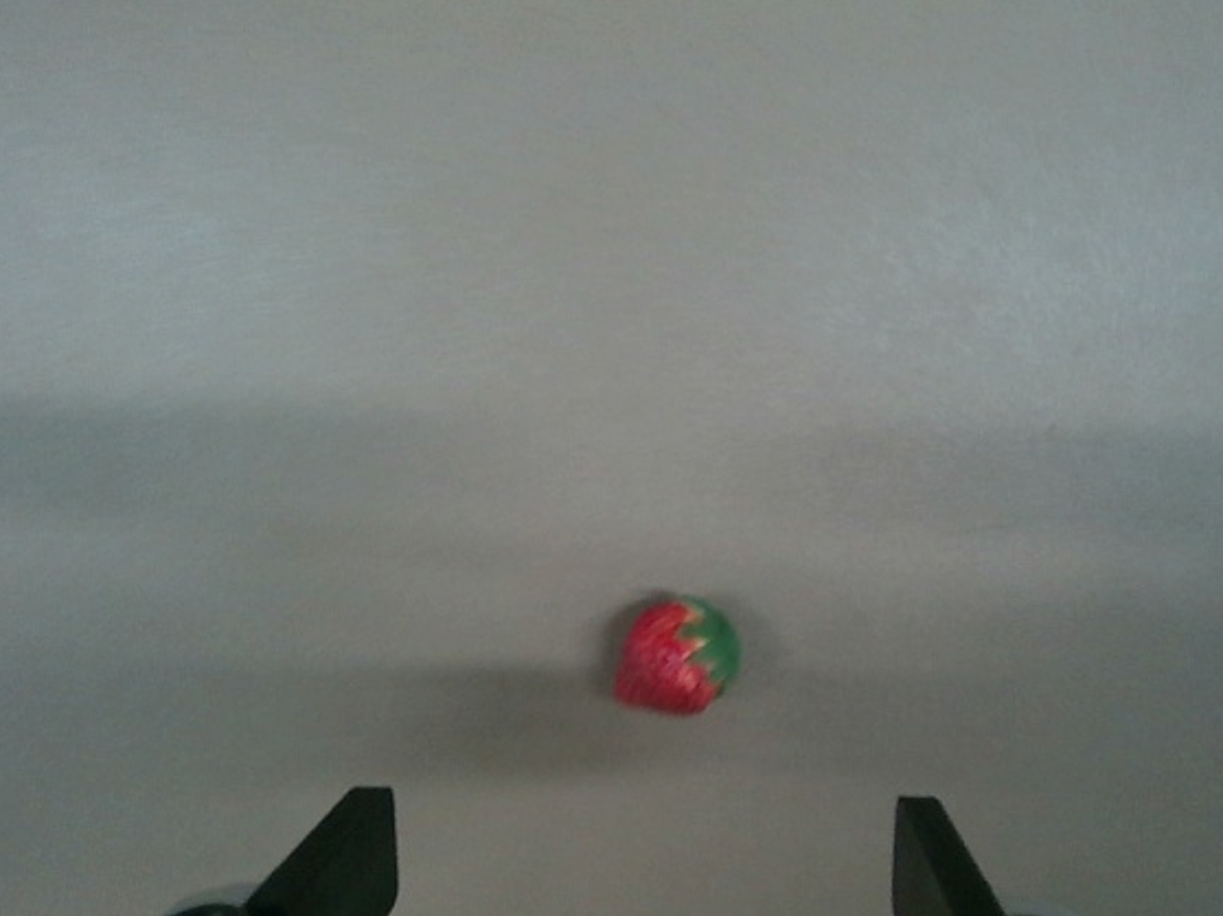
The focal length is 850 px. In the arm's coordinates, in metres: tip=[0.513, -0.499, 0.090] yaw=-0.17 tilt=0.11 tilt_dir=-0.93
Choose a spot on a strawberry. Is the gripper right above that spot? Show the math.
Strawberry: pixel (680, 656)
Where the gripper would land: (641, 700)
Gap right in the image ≈ 0.011 m
Gap up in the image ≈ 0.014 m
Image right, in the arm's axes = (cos(yaw), sin(yaw)) = (cos(-0.17), sin(-0.17)) = (0.986, -0.169)
Image up, in the arm's axes = (-sin(yaw), cos(yaw)) = (0.169, 0.986)
Move = gap right × image right + gap up × image up = 0.011 × (0.986, -0.169) + 0.014 × (0.169, 0.986) = (0.013, 0.012) m
New position = tip + move = (0.513, -0.499) + (0.013, 0.012) = (0.526, -0.487) m
Length of the move = √(0.013² + 0.012²) = 0.018 m
Lined up (within 0.02 m)? 0.018 < 0.02, so yes
